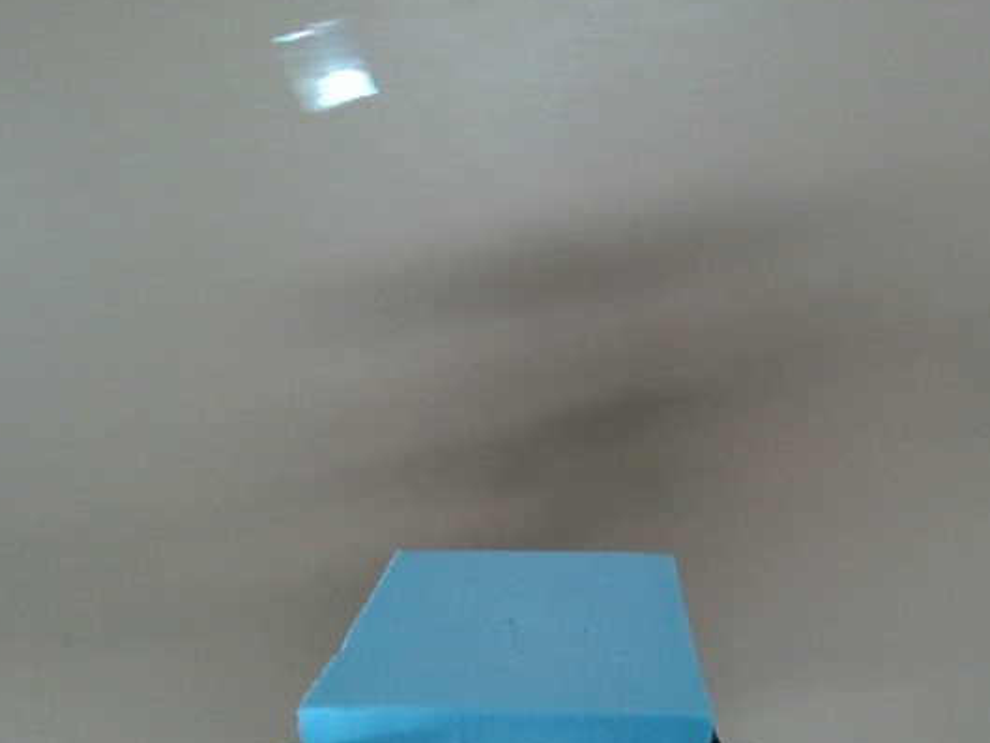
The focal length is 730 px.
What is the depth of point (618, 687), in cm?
11.4
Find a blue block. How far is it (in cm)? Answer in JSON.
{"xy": [508, 712], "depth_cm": 10.7}
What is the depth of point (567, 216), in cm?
30.7
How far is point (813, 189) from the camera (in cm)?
30.5
